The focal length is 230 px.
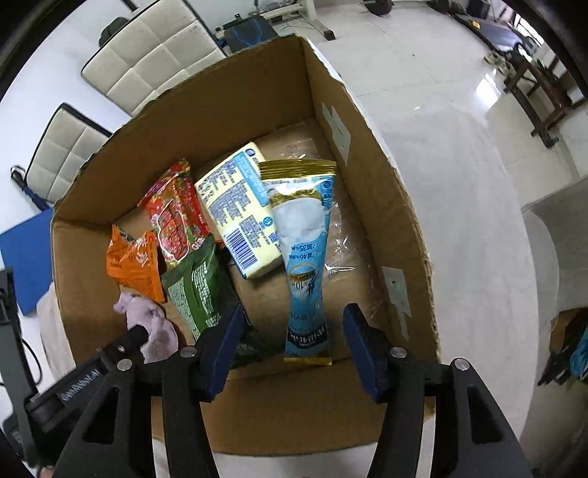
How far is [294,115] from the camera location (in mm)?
201

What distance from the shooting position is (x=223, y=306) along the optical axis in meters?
0.188

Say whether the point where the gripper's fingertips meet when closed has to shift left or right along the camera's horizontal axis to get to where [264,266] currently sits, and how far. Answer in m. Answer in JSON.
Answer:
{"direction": "left", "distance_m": 0.023}

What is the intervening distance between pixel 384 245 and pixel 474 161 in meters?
0.179

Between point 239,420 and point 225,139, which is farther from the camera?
point 225,139

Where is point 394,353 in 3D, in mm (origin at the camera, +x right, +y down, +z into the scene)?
(39, 40, 74)

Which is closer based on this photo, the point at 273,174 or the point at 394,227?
the point at 394,227

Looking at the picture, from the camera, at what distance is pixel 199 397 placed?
2.40 inches

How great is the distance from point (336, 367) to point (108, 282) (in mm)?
321

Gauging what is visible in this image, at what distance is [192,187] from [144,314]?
0.160 metres

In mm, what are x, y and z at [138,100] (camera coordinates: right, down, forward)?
(-562, -538, 546)

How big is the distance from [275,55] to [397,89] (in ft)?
0.567

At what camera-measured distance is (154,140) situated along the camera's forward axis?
163 mm

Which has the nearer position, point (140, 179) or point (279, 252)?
point (279, 252)

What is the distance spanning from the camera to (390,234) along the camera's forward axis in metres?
0.125

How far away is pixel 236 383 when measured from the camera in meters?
0.212

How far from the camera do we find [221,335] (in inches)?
3.47

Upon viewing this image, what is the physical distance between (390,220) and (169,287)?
203mm

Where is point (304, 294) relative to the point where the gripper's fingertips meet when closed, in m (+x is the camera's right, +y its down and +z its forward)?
(0.007, -0.003, 0.033)

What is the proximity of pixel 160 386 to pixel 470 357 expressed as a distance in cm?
27.4

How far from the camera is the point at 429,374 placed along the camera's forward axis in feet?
0.215

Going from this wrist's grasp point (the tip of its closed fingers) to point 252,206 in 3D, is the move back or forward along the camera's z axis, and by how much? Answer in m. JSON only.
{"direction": "forward", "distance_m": 0.041}

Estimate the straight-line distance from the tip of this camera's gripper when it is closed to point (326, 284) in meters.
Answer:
0.080

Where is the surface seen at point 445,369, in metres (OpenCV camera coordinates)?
(0.061, 0.048, 0.066)

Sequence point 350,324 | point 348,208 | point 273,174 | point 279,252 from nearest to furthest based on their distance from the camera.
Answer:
point 350,324, point 273,174, point 279,252, point 348,208

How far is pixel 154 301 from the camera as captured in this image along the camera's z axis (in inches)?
9.28

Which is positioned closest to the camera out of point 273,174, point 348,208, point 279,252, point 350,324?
point 350,324
